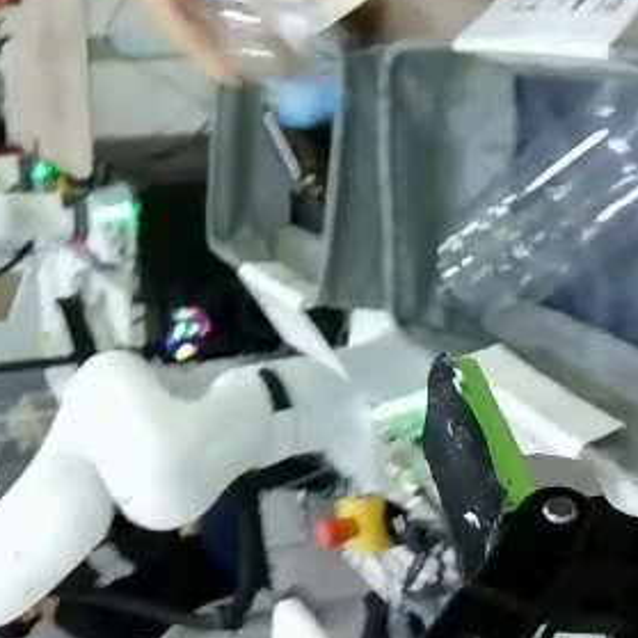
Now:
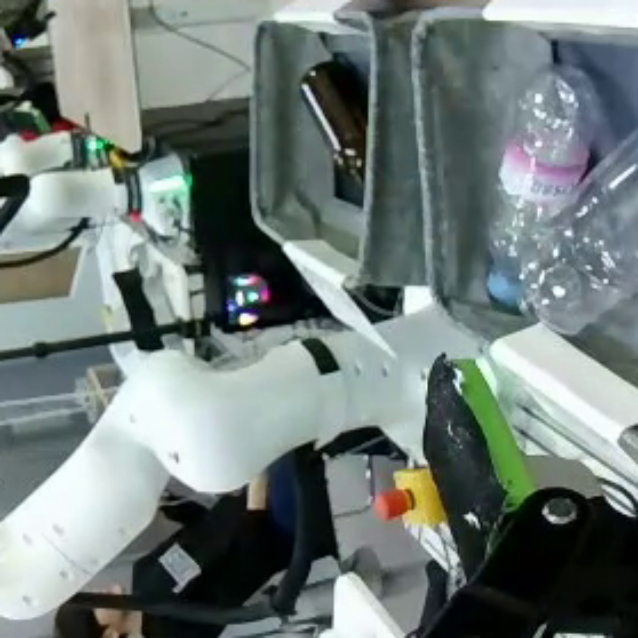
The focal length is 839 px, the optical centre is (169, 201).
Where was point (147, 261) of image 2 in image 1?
[90, 288]
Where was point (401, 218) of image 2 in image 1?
[360, 241]
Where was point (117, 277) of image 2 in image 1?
[61, 302]
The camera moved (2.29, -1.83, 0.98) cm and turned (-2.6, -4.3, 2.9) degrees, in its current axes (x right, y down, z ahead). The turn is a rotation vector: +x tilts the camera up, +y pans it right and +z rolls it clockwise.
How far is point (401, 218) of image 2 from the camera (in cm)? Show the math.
In image 1: (360, 241)
Lens distortion: small
Corrected for the turn = (360, 241) rotated by (2.6, 4.3, -2.9) degrees = (428, 192)
Shift in x = 428 - 401 = 27 px
Pixels from centre = 428 - 169 = 259 px
Depth = (focal length * move right - pixels from centre * move ahead) / shift = (839 * 2.29 - 259 * 0.98) / 27 = (1921.31 - 253.82) / 27 = 1667.49 / 27 = 61.8 cm
